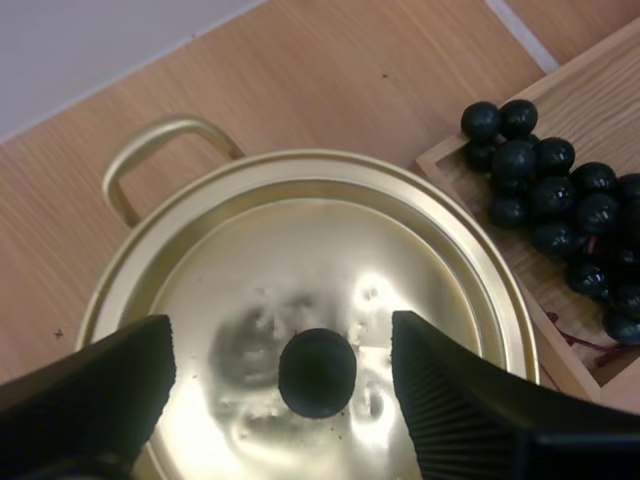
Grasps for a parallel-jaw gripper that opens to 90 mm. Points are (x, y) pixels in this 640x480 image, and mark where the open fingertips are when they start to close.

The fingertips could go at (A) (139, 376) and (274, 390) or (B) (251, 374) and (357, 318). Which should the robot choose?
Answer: B

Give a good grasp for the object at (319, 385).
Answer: [[250, 368], [381, 367]]

